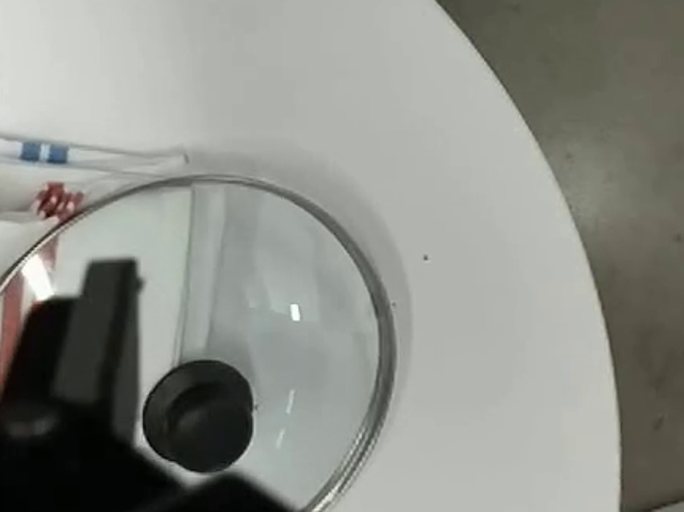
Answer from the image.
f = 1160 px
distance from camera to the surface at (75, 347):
132 mm.
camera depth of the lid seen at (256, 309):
654 mm.
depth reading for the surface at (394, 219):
667 mm.
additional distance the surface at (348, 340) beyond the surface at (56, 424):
559 mm.
